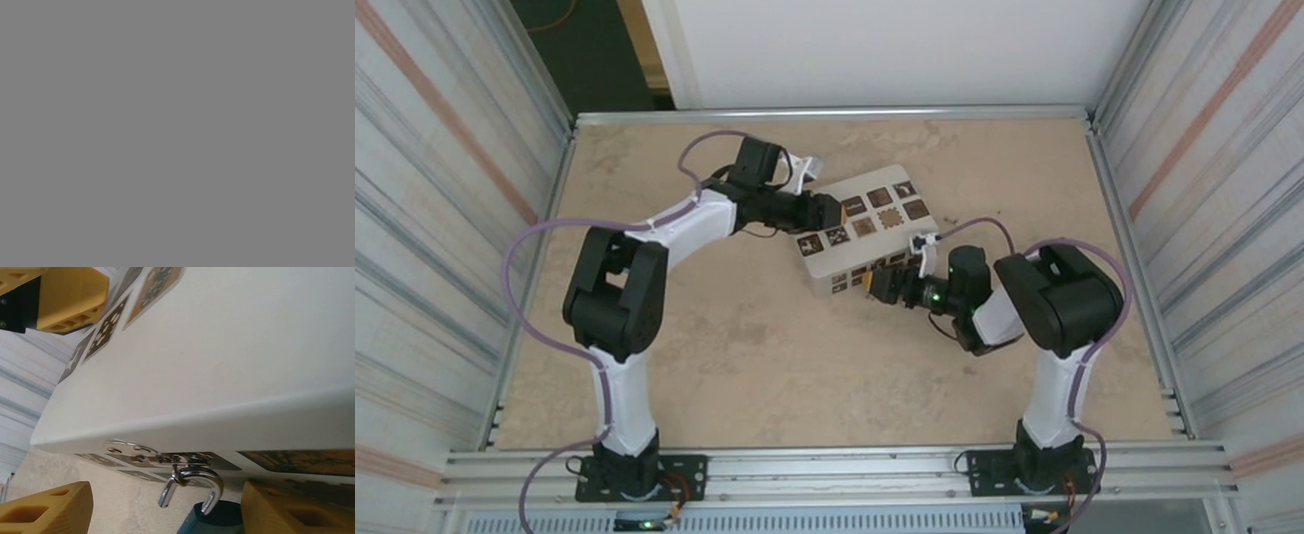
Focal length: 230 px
How should I move, left or right, to get my gripper in line with the padlock seen at column 205, row 532?
[1] left
[2] right
Answer:
[2] right
Up or down, in the image from the gripper's camera, to point the fingers at the padlock seen at column 205, row 532?
[1] down
[2] up
Answer:
[1] down
Say the depth of the padlock seen at column 205, row 532.
[1] 0.098 metres
[2] 0.068 metres
[3] 0.141 metres
[4] 0.048 metres
Answer:
[1] 0.098 metres
